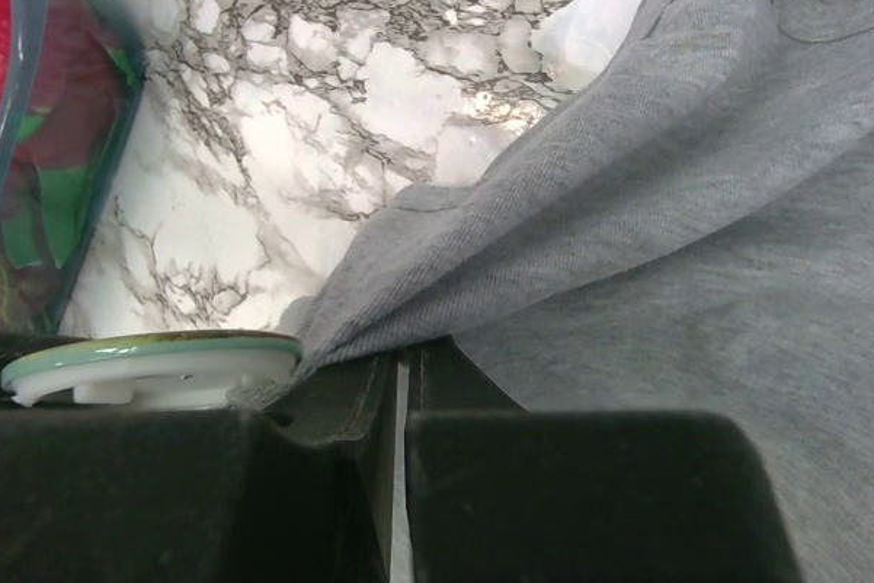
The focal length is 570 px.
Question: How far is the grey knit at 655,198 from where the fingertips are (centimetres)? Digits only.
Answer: 7.2

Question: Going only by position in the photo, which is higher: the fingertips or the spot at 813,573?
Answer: the fingertips

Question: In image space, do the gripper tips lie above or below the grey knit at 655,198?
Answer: below

